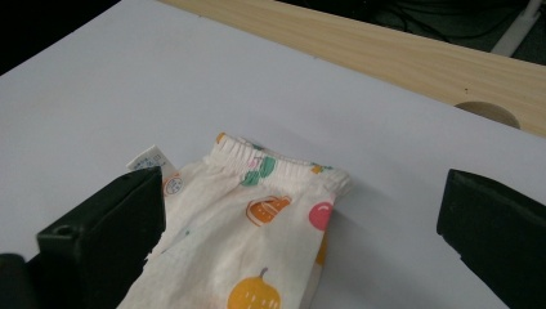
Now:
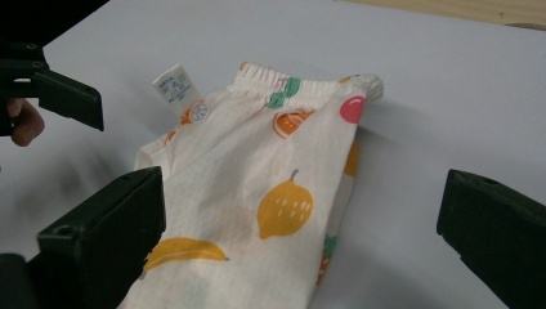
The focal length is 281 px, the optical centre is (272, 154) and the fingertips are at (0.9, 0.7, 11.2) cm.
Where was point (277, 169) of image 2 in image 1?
[248, 261]
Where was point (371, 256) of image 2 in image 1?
out of view
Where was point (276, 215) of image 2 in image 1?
[245, 308]
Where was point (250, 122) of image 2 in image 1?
[225, 201]
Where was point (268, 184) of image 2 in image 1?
[239, 275]
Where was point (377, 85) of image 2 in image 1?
[347, 183]
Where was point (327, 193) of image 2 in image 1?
[294, 299]
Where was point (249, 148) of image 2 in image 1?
[222, 235]
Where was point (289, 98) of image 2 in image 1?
[263, 178]
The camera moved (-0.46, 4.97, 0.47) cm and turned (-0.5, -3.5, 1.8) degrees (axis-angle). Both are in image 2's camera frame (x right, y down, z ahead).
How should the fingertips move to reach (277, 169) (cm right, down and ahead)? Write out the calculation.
In image 1: (248, 261)
Lens distortion: small
With the camera's turn undone = (248, 261) rotated by (0.5, 3.5, -1.8) degrees = (269, 258)
Disparity in y = 258 - 169 = 89 px
Pixels from centre = 258 - 154 = 104 px
Depth = (focal length · move down - pixels from centre · move ahead) / disparity = (281 · 4.97 - 104 · 0.47) / 89 = (1396.57 - 48.88) / 89 = 1347.69 / 89 = 15.1 cm
Right of the camera = (x - centre x) · depth / focal length = (277 - 272) · 15.1 / 281 = 0.3 cm
Down from the camera = (y - centre y) · depth / focal length = (169 - 154) · 15.1 / 281 = 0.8 cm
Offset = (right, down, depth) - fingertips = (0.3, 0.8, 15.1) - (0.9, 0.7, 11.2) = (-0.6, 0.1, 3.9) cm
Between the fingers? no
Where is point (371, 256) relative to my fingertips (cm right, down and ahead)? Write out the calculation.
In image 1: out of view, so can't triangulate
Depth ≈ 13.1 cm
Right of the camera = (x - centre x) · depth / focal length = (371 - 272) · 13.1 / 281 = 4.6 cm
Down from the camera = (y - centre y) · depth / focal length = (256 - 154) · 13.1 / 281 = 4.8 cm
Offset = (right, down, depth) - fingertips = (4.6, 4.8, 13.1) - (0.9, 0.7, 11.2) = (3.7, 4.1, 1.9) cm
Between the fingers? no
